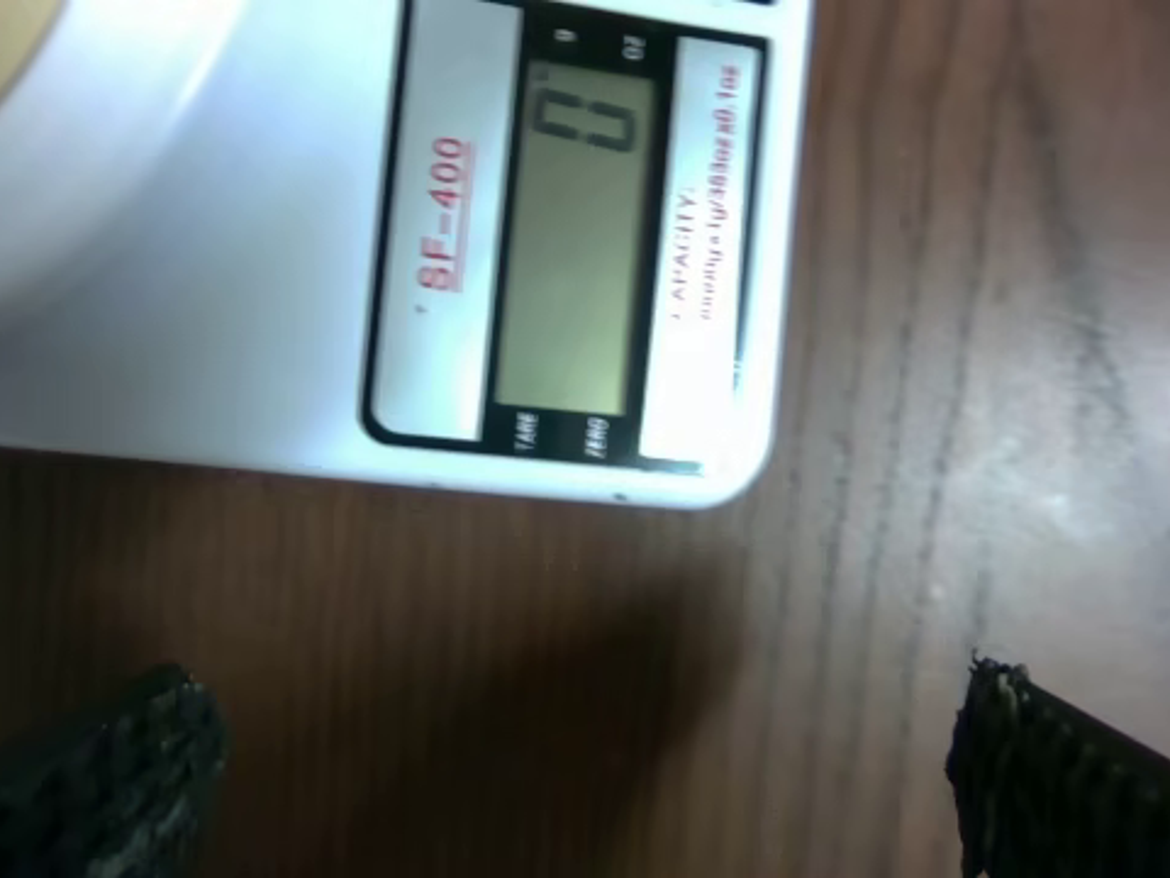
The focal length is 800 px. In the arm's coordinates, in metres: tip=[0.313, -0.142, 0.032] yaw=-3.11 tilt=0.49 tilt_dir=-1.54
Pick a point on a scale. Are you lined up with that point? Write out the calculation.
Scale: at (352, 240)
Spot straight below the gripper: (586, 640)
Error right in the picture ≈ -0.035 m
Error up in the picture ≈ 0.063 m
Picture right, in the arm's axes = (cos(yaw), sin(yaw)) = (cos(-3.11), sin(-3.11)) = (-1.000, -0.032)
Picture up, in the arm's axes = (-sin(yaw), cos(yaw)) = (0.032, -1.000)
Move = error right × picture right + error up × picture up = -0.035 × (-1.000, -0.032) + 0.063 × (0.032, -1.000) = (0.037, -0.062) m
New position = tip + move = (0.313, -0.142) + (0.037, -0.062) = (0.350, -0.204) m
Length of the move = √(0.037² + (-0.062)²) = 0.072 m
Lined up (within 0.02 m)? 0.072 ≥ 0.02, so no
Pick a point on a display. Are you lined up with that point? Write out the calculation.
Display: at (578, 191)
Spot straight below the gripper: (586, 640)
Error right in the picture ≈ -0.002 m
Error up in the picture ≈ 0.072 m
Picture right, in the arm's axes = (cos(yaw), sin(yaw)) = (cos(-3.11), sin(-3.11)) = (-1.000, -0.032)
Picture up, in the arm's axes = (-sin(yaw), cos(yaw)) = (0.032, -1.000)
Move = error right × picture right + error up × picture up = -0.002 × (-1.000, -0.032) + 0.072 × (0.032, -1.000) = (0.004, -0.072) m
New position = tip + move = (0.313, -0.142) + (0.004, -0.072) = (0.317, -0.214) m
Length of the move = √(0.004² + (-0.072)²) = 0.072 m
Lined up (within 0.02 m)? 0.072 ≥ 0.02, so no
